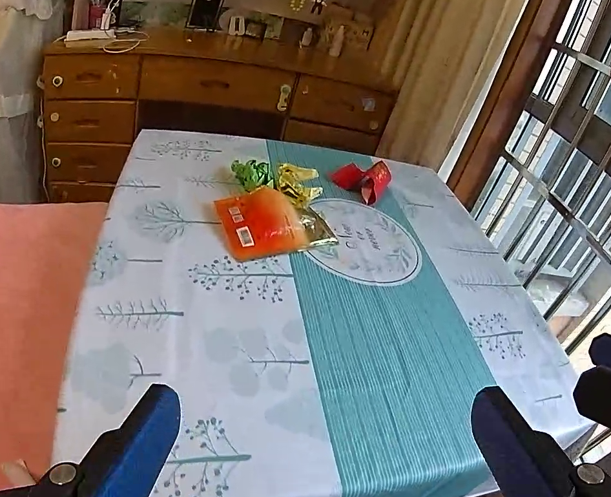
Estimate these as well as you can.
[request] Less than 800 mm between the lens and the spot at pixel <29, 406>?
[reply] Yes
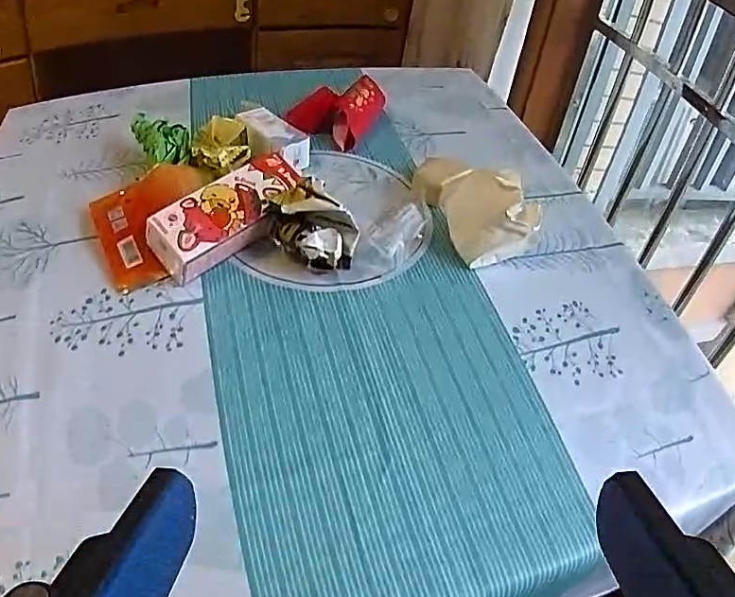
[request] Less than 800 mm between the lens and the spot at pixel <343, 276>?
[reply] Yes
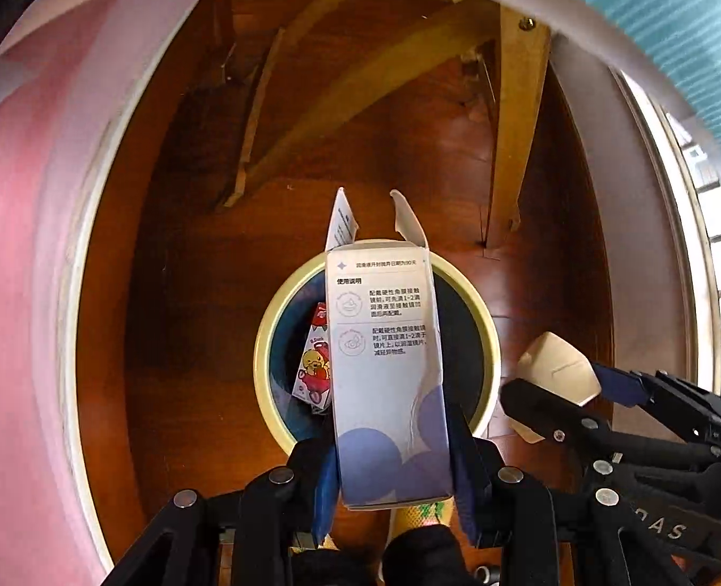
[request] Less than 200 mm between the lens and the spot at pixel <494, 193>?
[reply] No
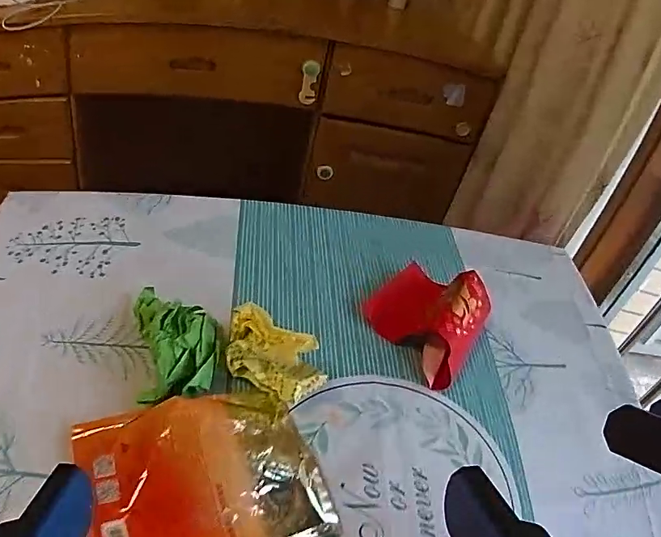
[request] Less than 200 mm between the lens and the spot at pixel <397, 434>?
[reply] No
